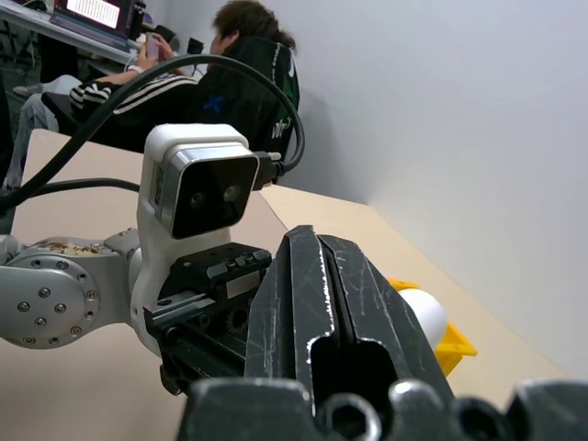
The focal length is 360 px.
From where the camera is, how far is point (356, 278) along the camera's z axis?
7.1 centimetres

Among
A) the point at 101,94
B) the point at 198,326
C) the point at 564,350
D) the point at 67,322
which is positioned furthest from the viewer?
the point at 101,94

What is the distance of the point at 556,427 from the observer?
0.041 m

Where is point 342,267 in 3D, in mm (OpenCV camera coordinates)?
(11, 10, 73)

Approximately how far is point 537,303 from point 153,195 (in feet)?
2.284

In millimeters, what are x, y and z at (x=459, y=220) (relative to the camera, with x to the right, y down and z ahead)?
(357, 2, 761)

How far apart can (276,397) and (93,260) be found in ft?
0.650

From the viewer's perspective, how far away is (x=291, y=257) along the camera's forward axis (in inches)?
2.93

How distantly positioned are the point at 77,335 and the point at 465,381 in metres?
0.452

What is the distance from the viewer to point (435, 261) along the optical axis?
0.792 metres

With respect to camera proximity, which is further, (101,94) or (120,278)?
(101,94)

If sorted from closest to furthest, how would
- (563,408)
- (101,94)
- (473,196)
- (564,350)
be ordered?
(563,408) < (564,350) < (473,196) < (101,94)

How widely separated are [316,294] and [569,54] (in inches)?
31.99

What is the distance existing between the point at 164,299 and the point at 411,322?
137 millimetres

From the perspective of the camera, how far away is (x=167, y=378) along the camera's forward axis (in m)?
0.175

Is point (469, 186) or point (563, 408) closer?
point (563, 408)

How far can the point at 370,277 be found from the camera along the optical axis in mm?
72

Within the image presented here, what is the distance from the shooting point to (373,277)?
7.2 centimetres

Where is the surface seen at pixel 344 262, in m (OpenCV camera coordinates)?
(0.011, 0.009, 0.075)

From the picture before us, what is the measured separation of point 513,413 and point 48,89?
151.5cm

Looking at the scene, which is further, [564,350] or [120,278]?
[564,350]

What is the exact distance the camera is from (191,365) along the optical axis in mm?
142

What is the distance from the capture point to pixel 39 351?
0.264m
